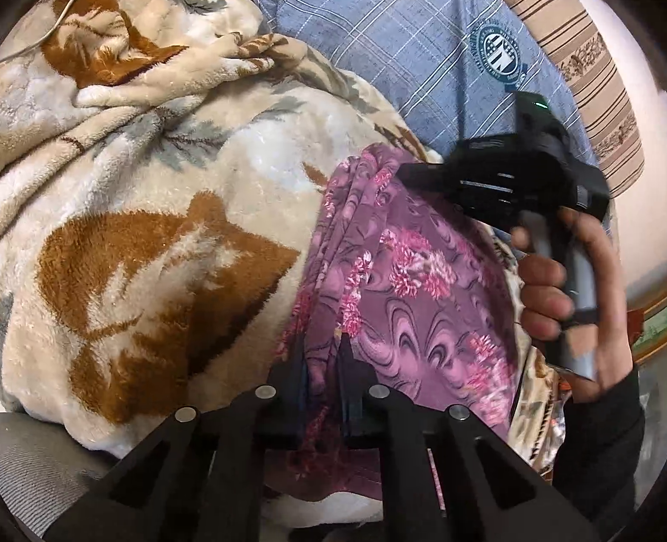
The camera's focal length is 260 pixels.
What's the z-distance of the purple floral cloth near (419, 288) from the camera in cm? Digits only. Not visible? Then just say "skip". Answer: 15.2
Check whether the distance from the camera to the fleece blanket near (163, 232) is below 14 centimeters. Not visible? Then just say "skip". Answer: yes
